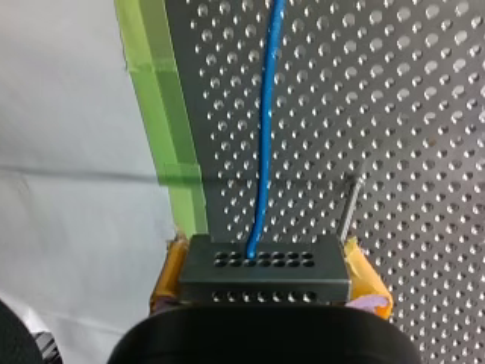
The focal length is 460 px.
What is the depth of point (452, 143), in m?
0.370
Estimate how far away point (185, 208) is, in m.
0.482
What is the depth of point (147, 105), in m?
0.442
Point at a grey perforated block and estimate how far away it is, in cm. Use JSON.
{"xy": [265, 269], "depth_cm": 11.4}
